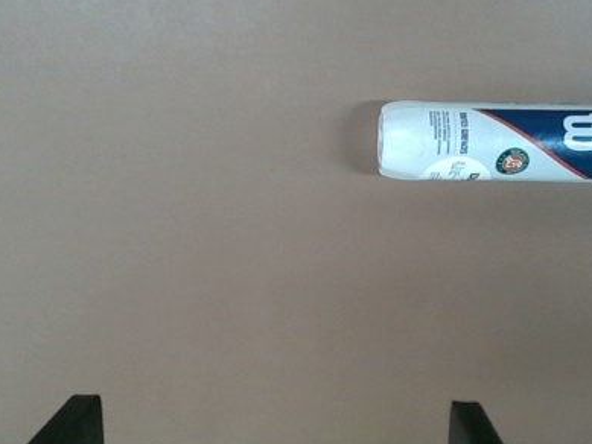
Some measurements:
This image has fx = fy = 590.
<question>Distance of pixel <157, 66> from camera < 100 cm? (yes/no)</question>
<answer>yes</answer>
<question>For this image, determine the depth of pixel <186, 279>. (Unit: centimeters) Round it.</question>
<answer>roughly 66 cm</answer>
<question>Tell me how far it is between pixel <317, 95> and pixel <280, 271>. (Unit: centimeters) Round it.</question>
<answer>roughly 20 cm</answer>
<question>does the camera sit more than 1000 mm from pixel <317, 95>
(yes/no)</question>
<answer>no</answer>
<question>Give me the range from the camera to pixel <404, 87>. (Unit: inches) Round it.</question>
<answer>roughly 23 in</answer>
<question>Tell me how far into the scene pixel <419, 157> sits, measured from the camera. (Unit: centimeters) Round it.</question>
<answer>roughly 53 cm</answer>
